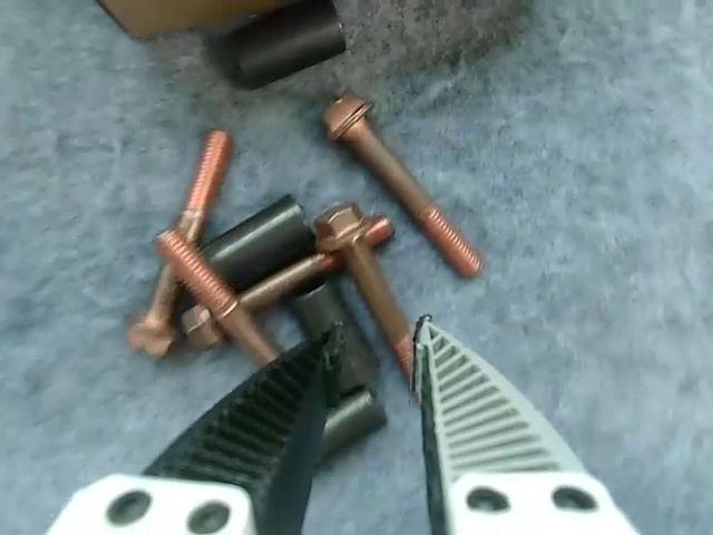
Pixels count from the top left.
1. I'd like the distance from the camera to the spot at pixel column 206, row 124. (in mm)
175
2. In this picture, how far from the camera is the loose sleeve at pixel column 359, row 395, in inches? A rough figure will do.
7
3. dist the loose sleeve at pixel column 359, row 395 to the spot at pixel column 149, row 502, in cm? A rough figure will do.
10
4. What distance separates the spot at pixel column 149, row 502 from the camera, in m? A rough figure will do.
0.08
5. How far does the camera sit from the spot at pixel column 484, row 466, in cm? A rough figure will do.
8
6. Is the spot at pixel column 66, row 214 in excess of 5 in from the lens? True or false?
true
